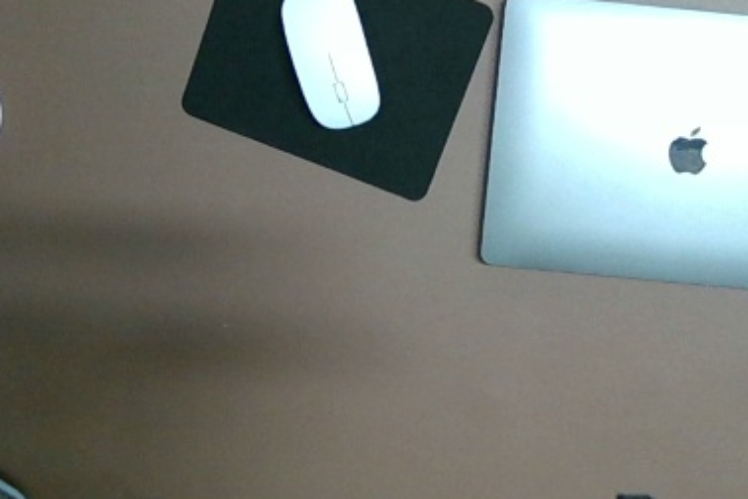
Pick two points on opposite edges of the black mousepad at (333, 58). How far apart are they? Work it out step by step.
True size ≈ 20.6 cm
Edges: (211, 11), (459, 106)
Size in pixels = √((459 - 211)² + (106 - 11)²) = 266 px
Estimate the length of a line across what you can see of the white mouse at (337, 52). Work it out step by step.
True size ≈ 5.8 cm
Edges: (293, 65), (367, 44)
Size in pixels = √((367 - 293)² + (65 - 44)²) = 77 px
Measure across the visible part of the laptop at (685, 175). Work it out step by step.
True size ≈ 20.8 cm
Edges: (675, 281), (702, 13)
Size in pixels = √((702 - 675)² + (281 - 13)²) = 269 px
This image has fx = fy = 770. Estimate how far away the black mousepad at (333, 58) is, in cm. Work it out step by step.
Distance from the camera = focal length × true size / size in pixels = 770 × 20.6 / 266 = 59.6 cm
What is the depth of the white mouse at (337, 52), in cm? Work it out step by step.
Distance from the camera = focal length × true size / size in pixels = 770 × 5.8 / 77 = 58.0 cm
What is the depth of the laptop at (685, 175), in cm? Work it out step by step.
Distance from the camera = focal length × true size / size in pixels = 770 × 20.8 / 269 = 59.5 cm
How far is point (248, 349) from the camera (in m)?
0.633
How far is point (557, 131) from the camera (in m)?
0.596
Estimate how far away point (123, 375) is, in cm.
63.9
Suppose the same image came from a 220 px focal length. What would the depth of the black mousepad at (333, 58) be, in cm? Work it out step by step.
Distance from the camera = focal length × true size / size in pixels = 220 × 20.6 / 266 = 17.0 cm
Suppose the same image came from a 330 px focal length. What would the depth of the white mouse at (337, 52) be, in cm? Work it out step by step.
Distance from the camera = focal length × true size / size in pixels = 330 × 5.8 / 77 = 24.9 cm
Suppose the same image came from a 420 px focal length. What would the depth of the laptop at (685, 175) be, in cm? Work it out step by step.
Distance from the camera = focal length × true size / size in pixels = 420 × 20.8 / 269 = 32.5 cm
